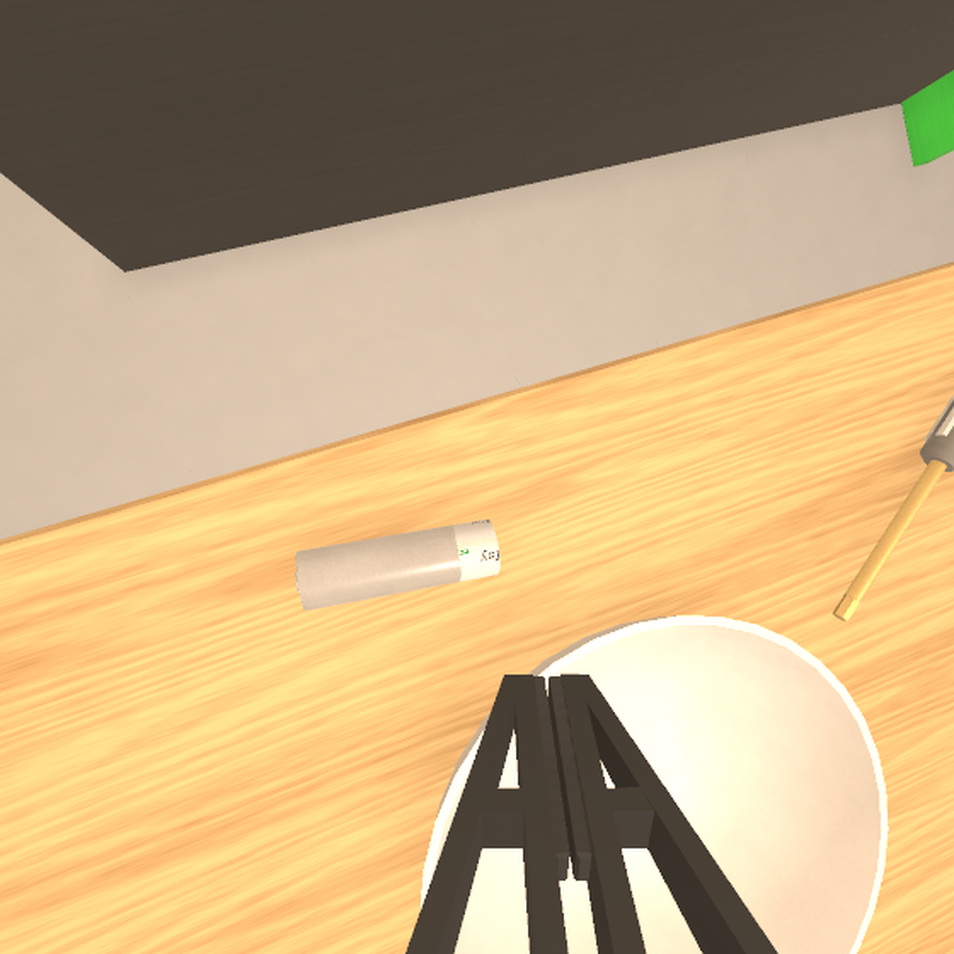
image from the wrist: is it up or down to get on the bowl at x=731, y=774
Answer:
down
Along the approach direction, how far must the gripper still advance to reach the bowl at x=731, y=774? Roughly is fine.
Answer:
~10 cm
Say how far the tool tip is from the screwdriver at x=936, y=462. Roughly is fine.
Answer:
~26 cm
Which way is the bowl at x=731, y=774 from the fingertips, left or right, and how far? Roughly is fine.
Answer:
10 cm right
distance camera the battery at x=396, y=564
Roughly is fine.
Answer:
~20 cm
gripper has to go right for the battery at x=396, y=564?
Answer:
no
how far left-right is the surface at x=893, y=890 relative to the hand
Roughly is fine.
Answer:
19 cm right
